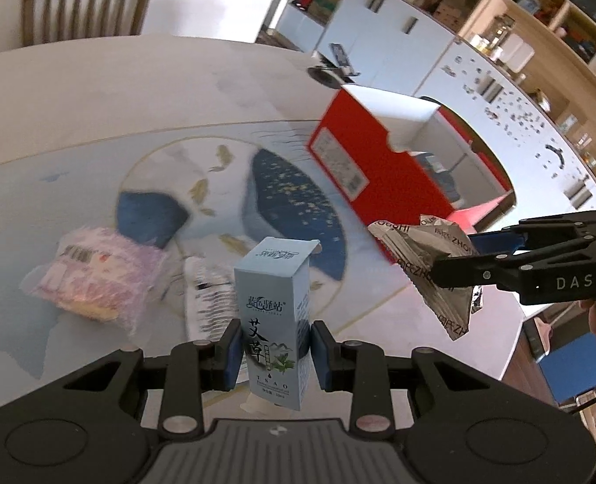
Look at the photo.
What's the distance to the pink wrapped packet at [105, 272] from the camera position? Round it.
=> Approx. 0.19 meters
What's the camera depth reading for pixel [465, 90]? Round it.
=> Approx. 1.67 meters
Which has the lower depth value, pixel [417, 87] or the small light-blue carton at [276, 312]?
=> The small light-blue carton at [276, 312]
How far does pixel [332, 467] sit from pixel [475, 59]? Round it.
=> Approx. 2.19 meters
Work out whether pixel [319, 267] or pixel [475, 59] is the more distant one.
=> Pixel [475, 59]
What's the z-distance of pixel [426, 161] from the camera? Round it.
=> Approx. 0.44 meters
How far does the camera sit from pixel [153, 474]? Round it.
=> Approx. 0.04 meters
Give me the range from the camera to pixel [332, 467]. Round it.
=> Approx. 0.05 meters
